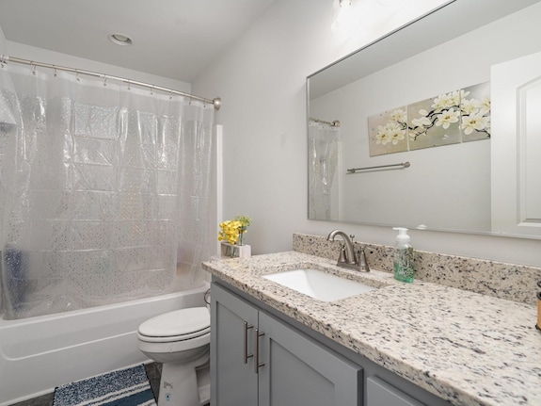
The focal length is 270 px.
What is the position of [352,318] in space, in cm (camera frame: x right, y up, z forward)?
(19, -27, 63)

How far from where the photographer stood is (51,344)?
66.8 inches

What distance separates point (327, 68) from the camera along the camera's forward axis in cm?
135

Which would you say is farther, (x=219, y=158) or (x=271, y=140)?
(x=219, y=158)

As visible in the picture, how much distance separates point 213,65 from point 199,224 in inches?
58.4

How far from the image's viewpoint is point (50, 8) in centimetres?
179

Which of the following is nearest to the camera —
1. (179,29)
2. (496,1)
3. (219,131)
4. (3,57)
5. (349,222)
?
(496,1)

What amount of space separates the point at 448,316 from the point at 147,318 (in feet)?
6.65

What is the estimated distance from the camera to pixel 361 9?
47.2 inches

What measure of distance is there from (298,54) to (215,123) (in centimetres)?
118

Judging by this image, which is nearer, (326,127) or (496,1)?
(496,1)

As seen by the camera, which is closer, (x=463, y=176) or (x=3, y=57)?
(x=463, y=176)

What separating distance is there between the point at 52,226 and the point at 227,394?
1576 mm

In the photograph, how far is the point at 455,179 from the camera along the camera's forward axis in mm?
908

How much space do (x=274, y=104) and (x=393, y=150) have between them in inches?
36.3

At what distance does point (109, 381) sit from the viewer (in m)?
1.74

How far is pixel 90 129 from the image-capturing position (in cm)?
189

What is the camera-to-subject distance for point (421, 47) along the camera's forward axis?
101 cm

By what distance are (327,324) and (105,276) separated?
1905 millimetres

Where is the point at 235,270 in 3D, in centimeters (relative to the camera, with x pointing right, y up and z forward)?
(-14, -27, 108)

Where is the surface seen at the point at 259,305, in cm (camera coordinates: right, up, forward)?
(-4, -35, 90)

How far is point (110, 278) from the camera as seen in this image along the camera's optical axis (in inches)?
77.4

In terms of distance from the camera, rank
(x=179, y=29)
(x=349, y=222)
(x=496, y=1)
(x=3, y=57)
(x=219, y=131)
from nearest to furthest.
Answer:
(x=496, y=1)
(x=349, y=222)
(x=3, y=57)
(x=179, y=29)
(x=219, y=131)
